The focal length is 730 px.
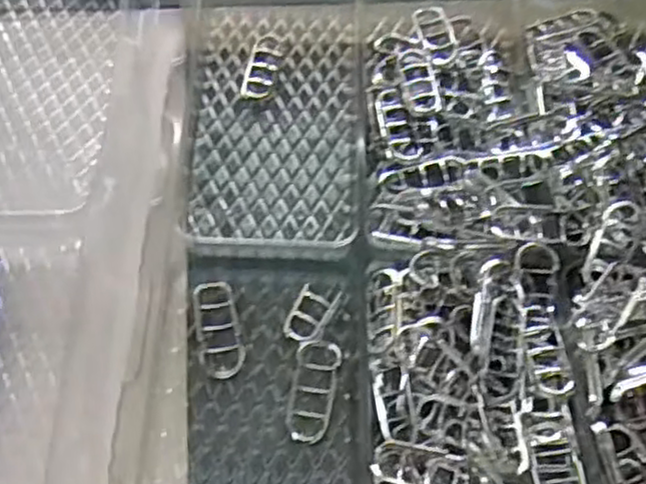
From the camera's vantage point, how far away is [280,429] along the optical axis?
0.364 metres

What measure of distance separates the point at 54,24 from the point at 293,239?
23.2cm

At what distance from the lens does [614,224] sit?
396 mm

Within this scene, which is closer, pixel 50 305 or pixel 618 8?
pixel 50 305

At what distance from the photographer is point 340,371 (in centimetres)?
37.3

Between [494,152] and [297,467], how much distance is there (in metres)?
0.210

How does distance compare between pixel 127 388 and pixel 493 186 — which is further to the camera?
pixel 493 186

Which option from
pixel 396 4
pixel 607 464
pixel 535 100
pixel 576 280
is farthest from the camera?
pixel 396 4

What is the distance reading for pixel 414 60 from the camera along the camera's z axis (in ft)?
1.531

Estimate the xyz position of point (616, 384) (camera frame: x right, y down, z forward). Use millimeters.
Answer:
(144, 70, 360)

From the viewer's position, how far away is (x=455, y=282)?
385 mm

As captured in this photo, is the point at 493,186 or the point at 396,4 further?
the point at 396,4

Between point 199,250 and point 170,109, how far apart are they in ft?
0.304

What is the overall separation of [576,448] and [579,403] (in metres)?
0.024

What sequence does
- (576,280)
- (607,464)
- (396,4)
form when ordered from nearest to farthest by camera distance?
(607,464) < (576,280) < (396,4)

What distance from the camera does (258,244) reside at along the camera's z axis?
41.1 centimetres

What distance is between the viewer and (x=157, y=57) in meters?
0.479

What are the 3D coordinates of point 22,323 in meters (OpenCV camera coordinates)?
(-0.161, 0.044, 0.386)

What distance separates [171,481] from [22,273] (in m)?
0.145

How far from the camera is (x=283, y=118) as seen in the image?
1.506ft

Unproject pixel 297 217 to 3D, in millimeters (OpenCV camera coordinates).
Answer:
(-15, -14, 424)

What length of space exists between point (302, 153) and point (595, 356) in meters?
0.203

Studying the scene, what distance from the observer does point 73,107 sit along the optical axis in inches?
17.78
